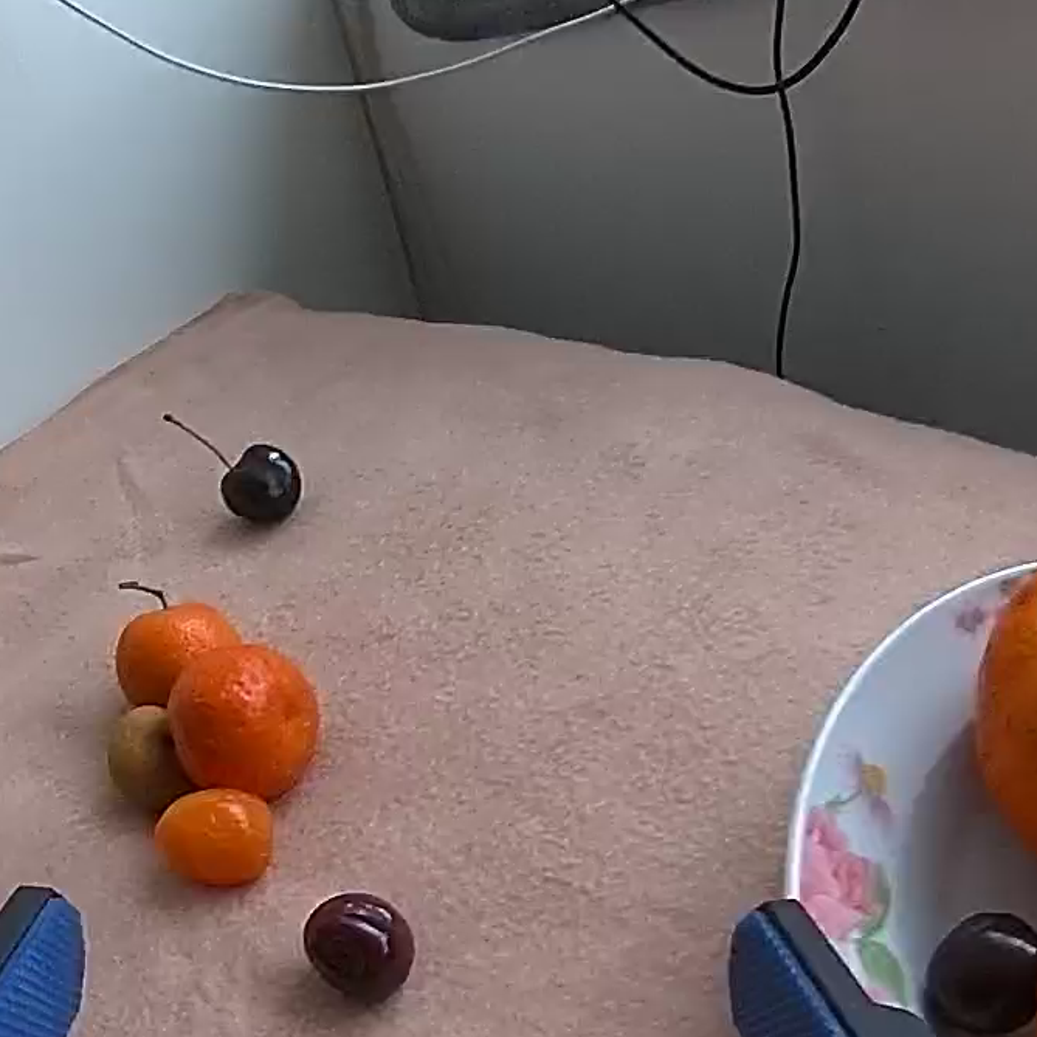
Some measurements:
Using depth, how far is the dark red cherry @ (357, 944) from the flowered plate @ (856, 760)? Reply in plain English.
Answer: Straight-line distance, the dark red cherry @ (357, 944) to the flowered plate @ (856, 760): 11.0 cm.
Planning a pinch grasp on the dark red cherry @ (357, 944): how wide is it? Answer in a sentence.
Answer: The real-world width of the dark red cherry @ (357, 944) is close to 2.5 cm.
